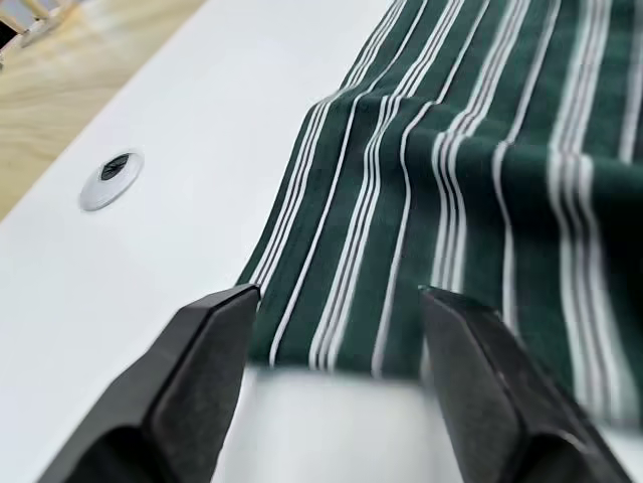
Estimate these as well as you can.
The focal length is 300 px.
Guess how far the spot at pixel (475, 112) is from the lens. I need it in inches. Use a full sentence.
From the lens, the spot at pixel (475, 112) is about 5.7 inches away.
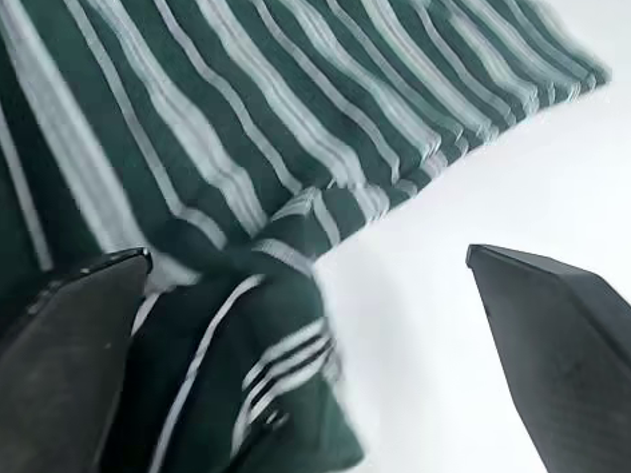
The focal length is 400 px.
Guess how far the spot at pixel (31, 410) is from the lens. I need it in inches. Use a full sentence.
From the lens, the spot at pixel (31, 410) is about 2.3 inches away.
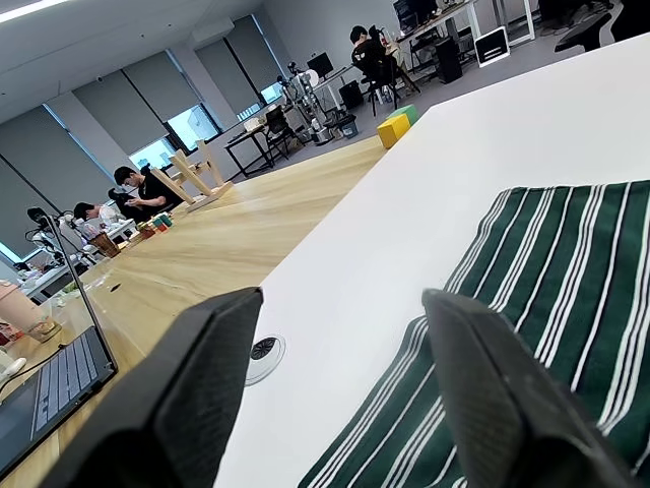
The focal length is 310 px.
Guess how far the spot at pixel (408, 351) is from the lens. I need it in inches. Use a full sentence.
From the lens, the spot at pixel (408, 351) is about 9.0 inches away.
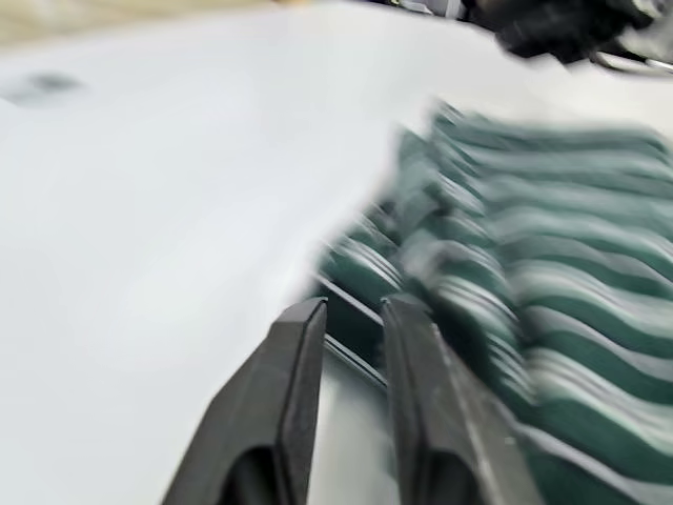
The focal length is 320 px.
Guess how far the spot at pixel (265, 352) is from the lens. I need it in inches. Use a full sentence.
From the lens, the spot at pixel (265, 352) is about 2.7 inches away.
